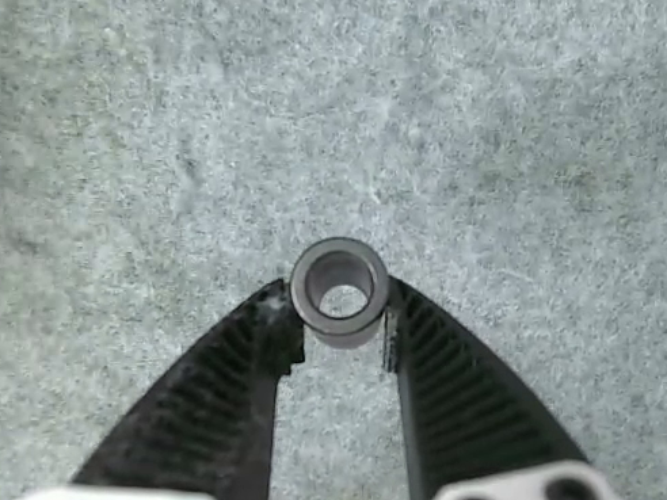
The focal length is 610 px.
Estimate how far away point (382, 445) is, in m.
0.215
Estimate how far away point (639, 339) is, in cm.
22.1
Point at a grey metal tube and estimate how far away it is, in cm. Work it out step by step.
Position in the image: (340, 263)
Edges: (304, 251), (377, 325)
Size in the image = sqrt((377 - 304)^2 + (325 - 251)^2) = 104 px
Actual size ≈ 2.0 cm
Depth = focal length * actual size / size in the image = 610 * 2.0 / 104 = 11.7 cm
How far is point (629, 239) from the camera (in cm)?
21.5
